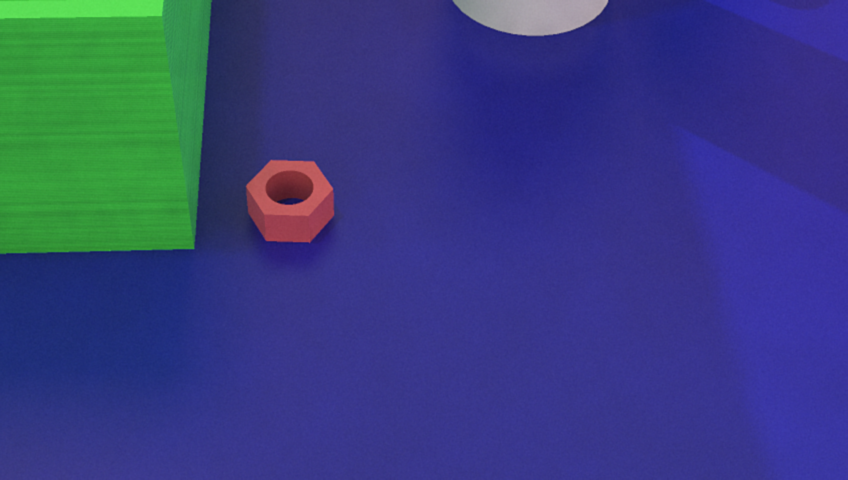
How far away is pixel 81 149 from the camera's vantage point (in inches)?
12.94

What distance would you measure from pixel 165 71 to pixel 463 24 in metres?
0.130

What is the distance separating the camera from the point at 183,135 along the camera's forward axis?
338 millimetres

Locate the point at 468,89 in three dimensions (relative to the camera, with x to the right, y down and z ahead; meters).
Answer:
(0.013, -0.043, 0.400)

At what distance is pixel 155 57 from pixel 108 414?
0.270 feet

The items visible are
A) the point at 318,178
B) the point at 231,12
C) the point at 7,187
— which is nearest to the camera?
the point at 7,187

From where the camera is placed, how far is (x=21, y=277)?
1.144ft

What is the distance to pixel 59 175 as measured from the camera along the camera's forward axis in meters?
0.334

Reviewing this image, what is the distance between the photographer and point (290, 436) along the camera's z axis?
0.319 metres

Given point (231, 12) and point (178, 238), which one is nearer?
point (178, 238)

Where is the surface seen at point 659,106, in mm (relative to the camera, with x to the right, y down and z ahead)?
(67, -38, 397)

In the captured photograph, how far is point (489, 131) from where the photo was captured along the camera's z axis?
0.388 m

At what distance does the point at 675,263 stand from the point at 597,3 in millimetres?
99

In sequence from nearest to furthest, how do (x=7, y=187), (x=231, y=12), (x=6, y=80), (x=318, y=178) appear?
(x=6, y=80)
(x=7, y=187)
(x=318, y=178)
(x=231, y=12)

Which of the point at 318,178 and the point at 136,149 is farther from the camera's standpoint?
the point at 318,178

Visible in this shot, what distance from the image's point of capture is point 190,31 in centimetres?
36.0

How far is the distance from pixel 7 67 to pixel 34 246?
0.059 meters

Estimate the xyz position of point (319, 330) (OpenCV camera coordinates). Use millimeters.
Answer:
(-25, 22, 340)

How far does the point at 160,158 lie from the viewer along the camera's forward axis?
13.08 inches

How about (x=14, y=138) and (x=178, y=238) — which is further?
(x=178, y=238)

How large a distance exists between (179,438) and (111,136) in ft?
0.235

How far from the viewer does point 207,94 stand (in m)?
0.395

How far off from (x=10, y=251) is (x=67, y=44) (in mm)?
71
